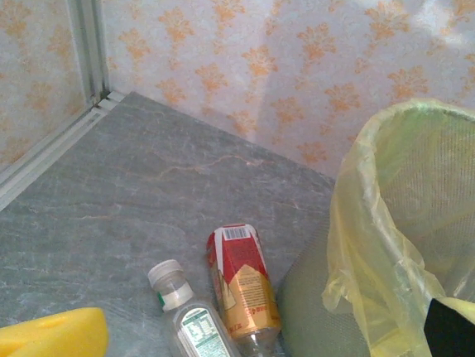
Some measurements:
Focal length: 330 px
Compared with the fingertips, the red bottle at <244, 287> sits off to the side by 2.4 centimetres left.
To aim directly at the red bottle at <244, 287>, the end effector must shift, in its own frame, down.
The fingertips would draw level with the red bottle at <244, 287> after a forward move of 23.0 centimetres.
